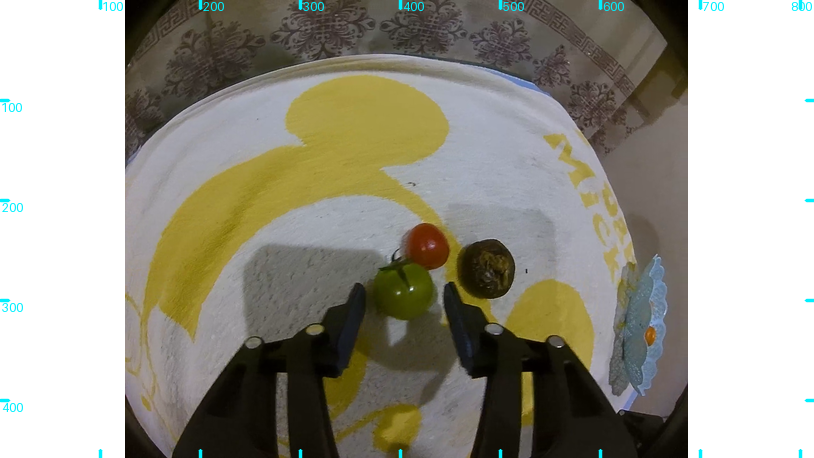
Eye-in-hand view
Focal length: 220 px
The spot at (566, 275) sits 6.4 in from the camera.
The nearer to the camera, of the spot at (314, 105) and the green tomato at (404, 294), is the green tomato at (404, 294).
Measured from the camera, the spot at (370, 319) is 4.9 in away.
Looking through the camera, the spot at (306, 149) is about 5.8 in away.
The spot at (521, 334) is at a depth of 5.4 in.
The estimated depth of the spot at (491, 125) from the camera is 7.9 in.
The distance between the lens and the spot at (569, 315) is 5.9 in.
